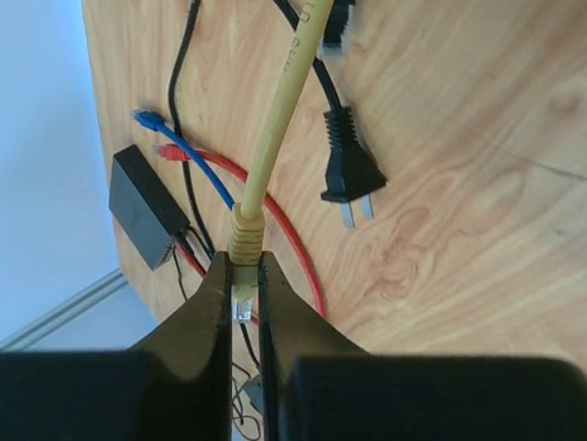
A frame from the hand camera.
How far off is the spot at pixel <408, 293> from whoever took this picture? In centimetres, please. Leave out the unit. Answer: 27.1
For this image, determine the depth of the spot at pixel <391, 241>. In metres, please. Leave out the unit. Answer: 0.259
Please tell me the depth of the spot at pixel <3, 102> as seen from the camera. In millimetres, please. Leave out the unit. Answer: 441
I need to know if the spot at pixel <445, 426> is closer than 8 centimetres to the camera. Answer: Yes
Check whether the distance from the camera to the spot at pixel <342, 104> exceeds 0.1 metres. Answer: Yes
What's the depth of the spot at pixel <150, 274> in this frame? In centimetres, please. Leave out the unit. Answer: 75.0
